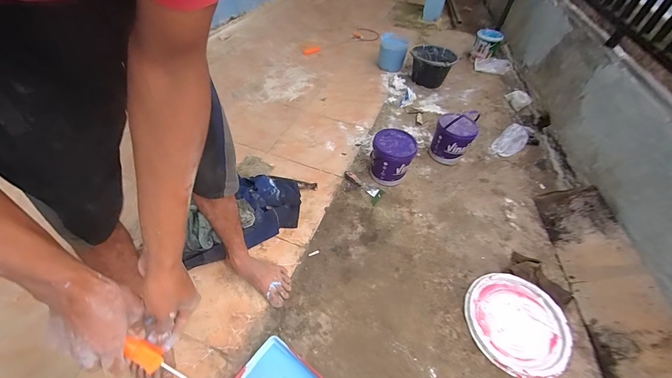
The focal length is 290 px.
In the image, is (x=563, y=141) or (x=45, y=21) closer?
(x=45, y=21)

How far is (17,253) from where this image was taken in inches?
12.02

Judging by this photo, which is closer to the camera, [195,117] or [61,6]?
[195,117]

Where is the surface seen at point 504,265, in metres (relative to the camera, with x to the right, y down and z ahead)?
(0.621, 0.281, 1.068)

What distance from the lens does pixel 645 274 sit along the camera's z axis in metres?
0.931

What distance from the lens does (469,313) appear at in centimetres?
94.8

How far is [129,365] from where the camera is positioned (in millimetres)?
780

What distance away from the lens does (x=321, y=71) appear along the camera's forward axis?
2063 mm

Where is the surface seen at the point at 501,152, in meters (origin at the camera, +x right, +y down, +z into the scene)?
(0.879, -0.193, 1.536)

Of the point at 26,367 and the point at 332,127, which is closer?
the point at 26,367

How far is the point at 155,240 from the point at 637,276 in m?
1.358

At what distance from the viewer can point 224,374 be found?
0.800 metres

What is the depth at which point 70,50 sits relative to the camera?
0.461 metres

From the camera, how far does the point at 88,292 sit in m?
0.349

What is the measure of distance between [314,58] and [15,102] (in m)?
1.965

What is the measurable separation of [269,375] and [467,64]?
2390 millimetres

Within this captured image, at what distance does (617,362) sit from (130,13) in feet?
4.856

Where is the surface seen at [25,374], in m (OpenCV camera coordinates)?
(-0.819, 0.490, 0.764)

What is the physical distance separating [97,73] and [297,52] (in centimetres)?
189.9

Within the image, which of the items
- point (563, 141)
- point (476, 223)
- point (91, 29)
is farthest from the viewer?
point (563, 141)

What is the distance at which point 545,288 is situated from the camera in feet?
3.284

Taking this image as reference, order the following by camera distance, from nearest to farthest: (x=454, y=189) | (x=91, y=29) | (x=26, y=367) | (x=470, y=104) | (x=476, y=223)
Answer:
(x=91, y=29)
(x=26, y=367)
(x=476, y=223)
(x=454, y=189)
(x=470, y=104)

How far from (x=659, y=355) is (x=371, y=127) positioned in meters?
1.348
